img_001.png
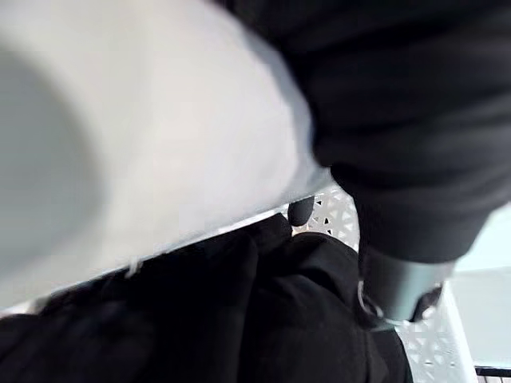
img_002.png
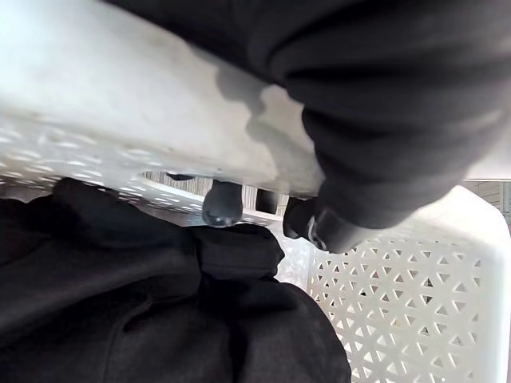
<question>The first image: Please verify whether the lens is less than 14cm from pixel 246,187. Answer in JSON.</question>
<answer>{"value": true}</answer>
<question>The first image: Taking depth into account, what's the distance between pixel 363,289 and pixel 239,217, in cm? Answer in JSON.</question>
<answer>{"value_cm": 4.9}</answer>
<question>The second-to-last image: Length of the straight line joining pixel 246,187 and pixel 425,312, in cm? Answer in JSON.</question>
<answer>{"value_cm": 6.9}</answer>
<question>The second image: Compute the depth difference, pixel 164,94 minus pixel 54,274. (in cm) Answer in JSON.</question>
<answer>{"value_cm": -2.1}</answer>
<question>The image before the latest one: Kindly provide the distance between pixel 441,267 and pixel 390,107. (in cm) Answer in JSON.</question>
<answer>{"value_cm": 4.6}</answer>
